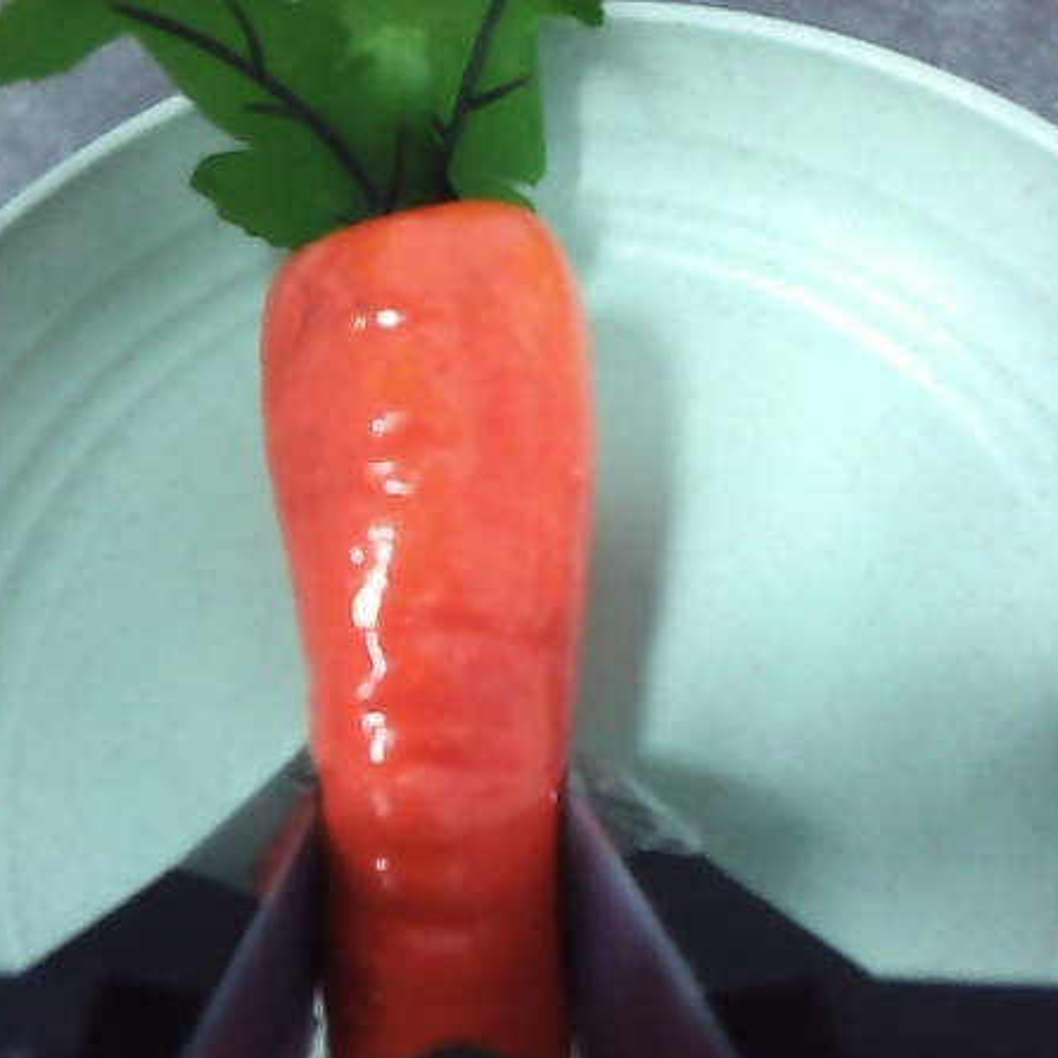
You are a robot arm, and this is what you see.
Is the breadth of the carrot at column 421, row 345 smaller than 13 mm? No
How long would a straight line from the carrot at column 421, row 345 to the green plate at column 886, row 627 be (mm)? Roughly is fine. 70
Find which of the green plate and the carrot at column 421, row 345 lies farther from the camera. green plate
The carrot at column 421, row 345, length end to end (mm)? Roughly is fine. 85
